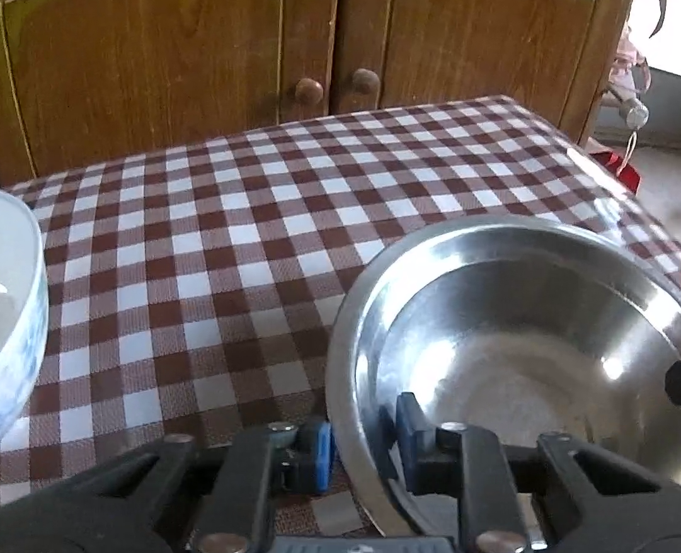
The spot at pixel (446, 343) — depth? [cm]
18.3 centimetres

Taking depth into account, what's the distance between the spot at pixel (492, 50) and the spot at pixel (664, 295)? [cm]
39.5 centimetres

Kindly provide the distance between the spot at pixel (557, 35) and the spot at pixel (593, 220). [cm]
32.7 centimetres

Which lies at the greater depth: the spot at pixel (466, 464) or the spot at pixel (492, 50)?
the spot at pixel (492, 50)

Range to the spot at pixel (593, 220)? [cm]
27.3 centimetres

